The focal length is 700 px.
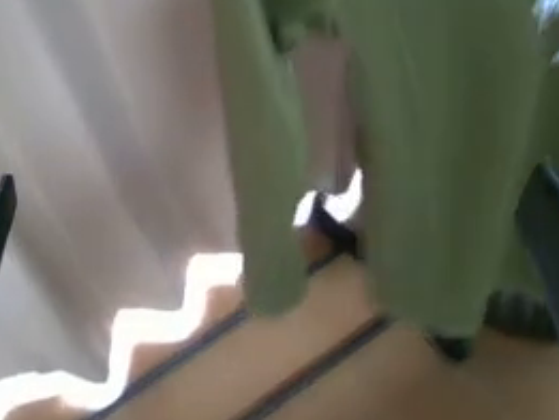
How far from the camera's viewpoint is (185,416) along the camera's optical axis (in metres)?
1.146

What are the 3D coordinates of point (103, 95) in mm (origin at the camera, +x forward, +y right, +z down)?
(846, -217, -142)

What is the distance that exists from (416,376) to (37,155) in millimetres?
695

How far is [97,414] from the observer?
3.795 ft

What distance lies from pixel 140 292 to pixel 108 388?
0.576ft

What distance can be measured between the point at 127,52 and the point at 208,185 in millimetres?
306

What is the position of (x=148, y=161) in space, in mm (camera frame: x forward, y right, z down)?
(970, -184, -69)

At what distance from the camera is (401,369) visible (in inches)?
45.99

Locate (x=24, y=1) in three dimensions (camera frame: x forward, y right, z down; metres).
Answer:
(0.703, -0.264, -0.217)

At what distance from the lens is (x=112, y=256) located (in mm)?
1075

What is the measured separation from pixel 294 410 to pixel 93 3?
71.2cm

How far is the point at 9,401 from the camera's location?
3.857ft

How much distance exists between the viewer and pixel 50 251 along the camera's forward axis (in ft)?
3.100

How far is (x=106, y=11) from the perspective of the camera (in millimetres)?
770

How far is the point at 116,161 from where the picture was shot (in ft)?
3.067

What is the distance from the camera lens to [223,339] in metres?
1.223
